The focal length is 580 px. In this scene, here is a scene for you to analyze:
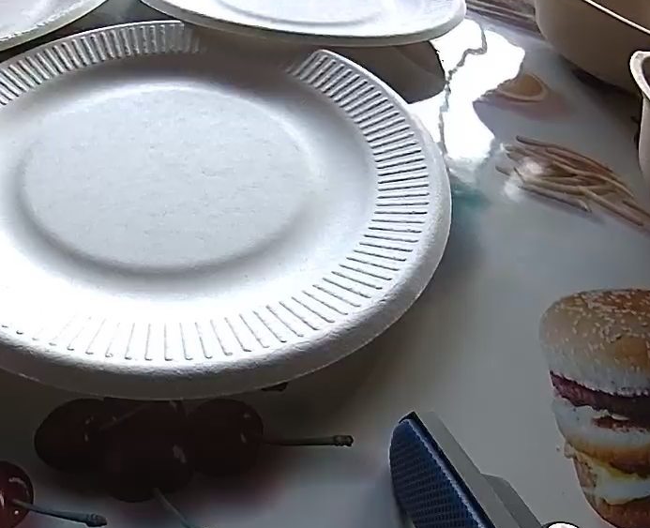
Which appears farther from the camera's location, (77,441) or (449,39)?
(449,39)

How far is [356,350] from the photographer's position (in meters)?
0.13

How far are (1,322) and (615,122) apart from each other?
28.5cm

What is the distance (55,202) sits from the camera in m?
0.15

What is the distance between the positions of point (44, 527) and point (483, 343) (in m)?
0.12

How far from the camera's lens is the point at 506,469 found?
4.97 inches

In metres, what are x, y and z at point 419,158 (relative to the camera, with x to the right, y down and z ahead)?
(0.031, -0.033, 0.182)

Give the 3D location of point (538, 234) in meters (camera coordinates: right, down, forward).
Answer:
(0.074, -0.009, 0.187)

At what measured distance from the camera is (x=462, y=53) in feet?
0.92

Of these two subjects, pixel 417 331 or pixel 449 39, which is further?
pixel 449 39

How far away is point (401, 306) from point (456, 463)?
0.05m

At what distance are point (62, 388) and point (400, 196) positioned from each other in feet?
0.36

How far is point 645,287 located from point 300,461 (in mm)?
139

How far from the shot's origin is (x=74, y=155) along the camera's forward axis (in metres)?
0.17

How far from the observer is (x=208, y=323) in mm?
132

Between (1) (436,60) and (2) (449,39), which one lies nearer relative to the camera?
(1) (436,60)

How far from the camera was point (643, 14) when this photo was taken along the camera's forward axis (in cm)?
31.7

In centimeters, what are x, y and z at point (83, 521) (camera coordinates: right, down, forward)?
(-4.5, 5.2, 9.9)

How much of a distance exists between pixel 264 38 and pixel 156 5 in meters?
0.06

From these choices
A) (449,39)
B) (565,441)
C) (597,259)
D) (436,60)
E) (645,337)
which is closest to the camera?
(565,441)

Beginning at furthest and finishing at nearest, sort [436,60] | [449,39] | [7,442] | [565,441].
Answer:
[449,39], [436,60], [565,441], [7,442]

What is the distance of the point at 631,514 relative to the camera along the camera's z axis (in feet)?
0.40

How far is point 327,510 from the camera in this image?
11.3cm
